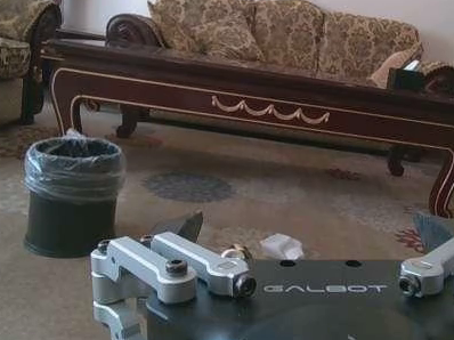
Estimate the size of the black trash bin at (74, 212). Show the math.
True span: about 34.1 cm
Opposite edges: (74, 257), (75, 136)
Apparent span = sqrt((75 - 74)^2 + (257 - 136)^2) = 121 px
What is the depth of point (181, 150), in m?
2.37
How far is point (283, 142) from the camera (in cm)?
295.8
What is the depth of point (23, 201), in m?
1.43
